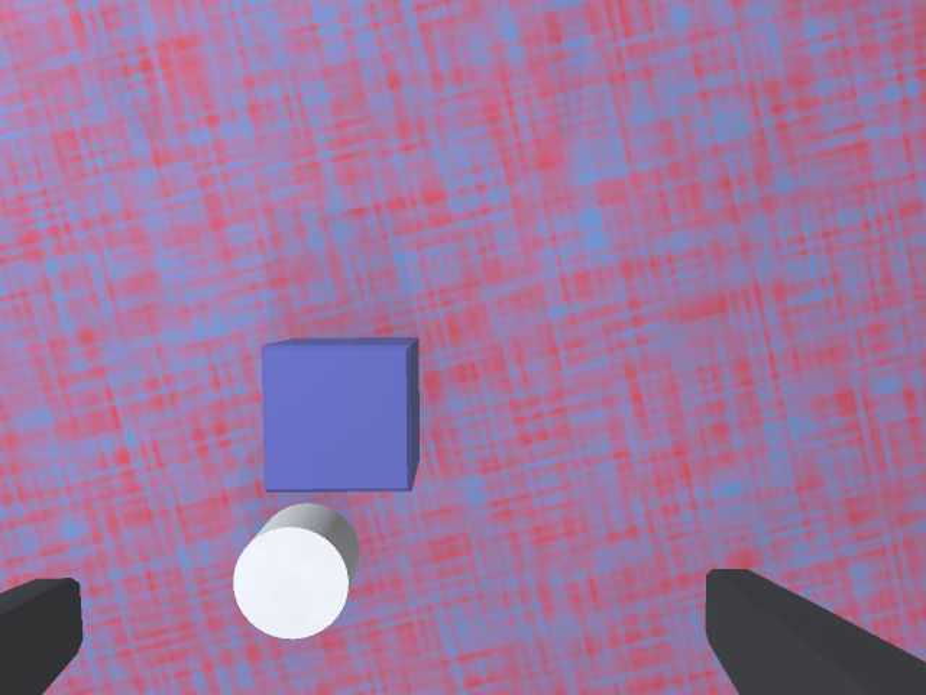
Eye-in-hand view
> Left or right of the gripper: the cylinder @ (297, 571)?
Left, I think.
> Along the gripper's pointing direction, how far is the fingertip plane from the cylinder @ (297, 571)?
Estimated 2.7 inches.
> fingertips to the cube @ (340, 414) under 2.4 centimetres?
no
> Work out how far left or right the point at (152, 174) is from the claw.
It's 3.0 inches to the left.
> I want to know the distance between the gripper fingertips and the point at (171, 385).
Estimated at 4.6 inches.
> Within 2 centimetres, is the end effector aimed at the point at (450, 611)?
no
